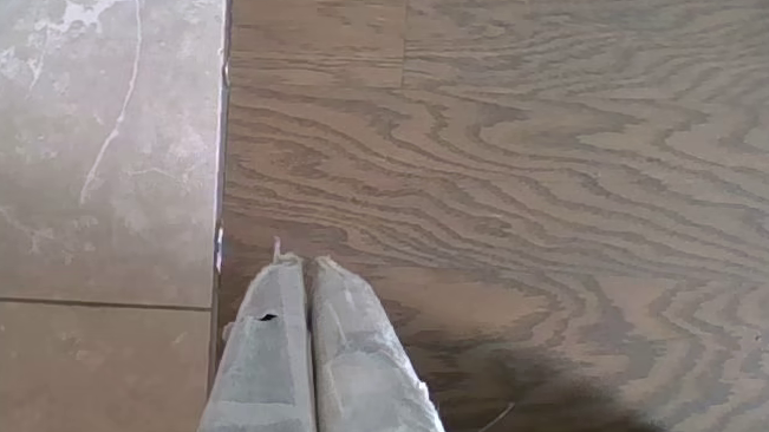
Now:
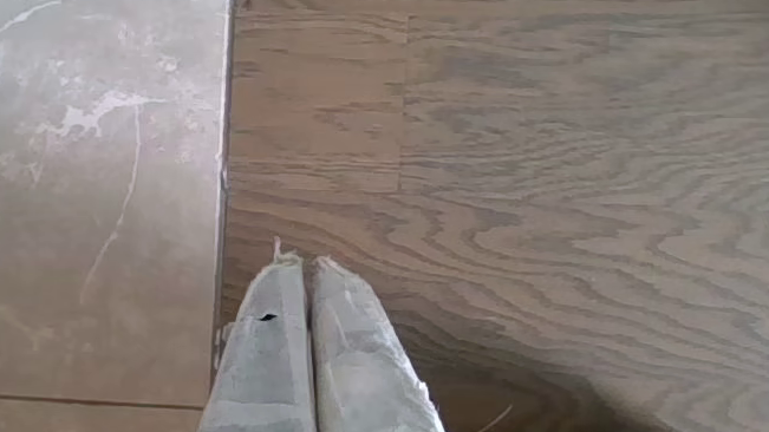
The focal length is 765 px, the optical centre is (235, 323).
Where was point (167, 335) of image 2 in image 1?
[168, 235]
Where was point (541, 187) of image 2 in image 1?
[547, 81]
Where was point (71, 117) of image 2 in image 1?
[71, 13]
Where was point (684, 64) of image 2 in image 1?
out of view
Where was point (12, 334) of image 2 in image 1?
[11, 235]
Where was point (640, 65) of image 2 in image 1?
out of view
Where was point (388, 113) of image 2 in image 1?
[391, 7]
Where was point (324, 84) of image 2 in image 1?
out of view
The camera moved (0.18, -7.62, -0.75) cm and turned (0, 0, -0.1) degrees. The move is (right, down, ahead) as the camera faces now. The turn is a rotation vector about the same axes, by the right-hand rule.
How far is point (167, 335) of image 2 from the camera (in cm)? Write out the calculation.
Match in image 1: (168, 235)
Lens distortion: small
Without the rotation = (168, 235) rotated by (0, 0, 0.1) degrees = (168, 235)
Disparity in y = 235 - 335 = -100 px
Pixels from centre = 235 - 323 = -88 px
Depth = (focal length * move down - pixels from centre * move ahead) / disparity = (765 * (-7.62) - (-88) * (-0.75)) / (-100) = (-5829.3 - 66) / (-100) = -5895.3 / (-100) = 59.0 cm
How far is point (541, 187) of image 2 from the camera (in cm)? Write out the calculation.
Match in image 1: (547, 81)
Lens distortion: small
Without the rotation = (547, 81) rotated by (0, 0, 0.1) degrees = (547, 82)
Disparity in y = 82 - 187 = -105 px
Pixels from centre = 82 - 323 = -241 px
Depth = (focal length * move down - pixels from centre * move ahead) / disparity = (765 * (-7.62) - (-241) * (-0.75)) / (-105) = (-5829.3 - 180.75) / (-105) = -6010.05 / (-105) = 57.2 cm
